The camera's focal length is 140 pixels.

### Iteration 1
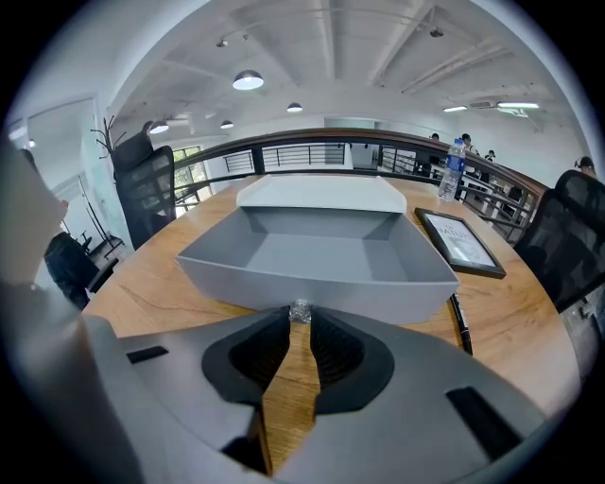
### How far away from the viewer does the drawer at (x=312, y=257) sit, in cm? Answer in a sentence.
The drawer at (x=312, y=257) lies at roughly 18.8 centimetres from the camera.

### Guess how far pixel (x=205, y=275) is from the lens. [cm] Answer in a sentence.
The depth at pixel (x=205, y=275) is 11.8 centimetres.

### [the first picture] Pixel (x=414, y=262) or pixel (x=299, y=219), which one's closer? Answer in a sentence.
Looking at pixel (x=299, y=219) and pixel (x=414, y=262), what sits nearer the lens is pixel (x=414, y=262).

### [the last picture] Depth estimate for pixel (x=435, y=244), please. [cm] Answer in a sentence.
The estimated depth of pixel (x=435, y=244) from the camera is 20.6 centimetres.


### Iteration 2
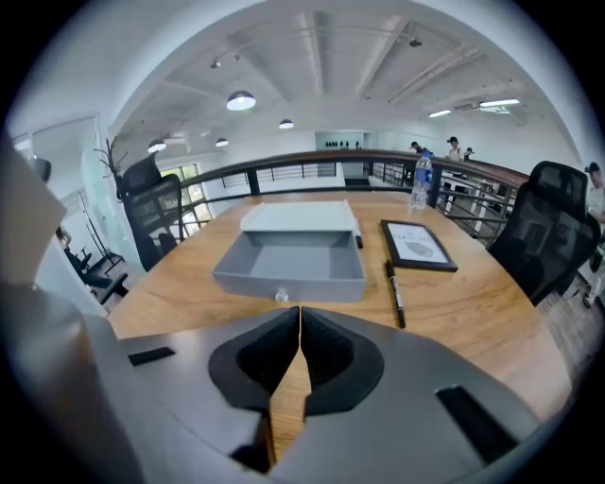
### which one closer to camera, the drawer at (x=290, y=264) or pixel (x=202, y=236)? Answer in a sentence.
Checking the drawer at (x=290, y=264) against pixel (x=202, y=236), the one with less depth is the drawer at (x=290, y=264).

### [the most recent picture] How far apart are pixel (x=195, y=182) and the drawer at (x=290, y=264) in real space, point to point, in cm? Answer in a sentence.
Measured point to point, pixel (x=195, y=182) and the drawer at (x=290, y=264) are 122.9 centimetres apart.

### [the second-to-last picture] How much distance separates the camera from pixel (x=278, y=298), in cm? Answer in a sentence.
The camera sees pixel (x=278, y=298) at a depth of 12.0 centimetres.

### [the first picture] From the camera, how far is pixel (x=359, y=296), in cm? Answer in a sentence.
The estimated depth of pixel (x=359, y=296) from the camera is 10.6 centimetres.

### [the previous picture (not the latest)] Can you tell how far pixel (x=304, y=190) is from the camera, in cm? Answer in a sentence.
Measured from the camera, pixel (x=304, y=190) is 23.4 centimetres away.

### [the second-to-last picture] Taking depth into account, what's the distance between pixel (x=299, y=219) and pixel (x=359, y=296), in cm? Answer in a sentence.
The segment joining pixel (x=299, y=219) and pixel (x=359, y=296) has a length of 15.1 centimetres.

